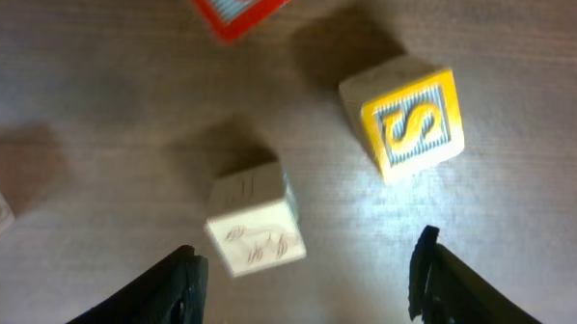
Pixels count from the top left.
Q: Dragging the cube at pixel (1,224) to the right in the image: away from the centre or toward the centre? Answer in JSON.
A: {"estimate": "toward the centre"}
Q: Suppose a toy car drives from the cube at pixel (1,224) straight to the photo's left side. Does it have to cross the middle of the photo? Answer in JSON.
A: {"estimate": "no"}
